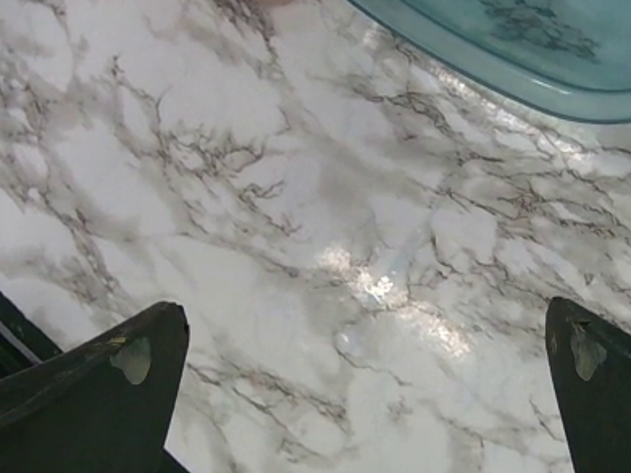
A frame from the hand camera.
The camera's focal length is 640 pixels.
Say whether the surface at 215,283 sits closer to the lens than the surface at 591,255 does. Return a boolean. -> false
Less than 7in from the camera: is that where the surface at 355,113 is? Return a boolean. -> false
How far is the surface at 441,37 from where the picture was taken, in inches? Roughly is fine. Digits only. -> 11
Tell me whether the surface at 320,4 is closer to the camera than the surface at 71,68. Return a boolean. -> true
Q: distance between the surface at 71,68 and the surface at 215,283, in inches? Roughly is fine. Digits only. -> 8
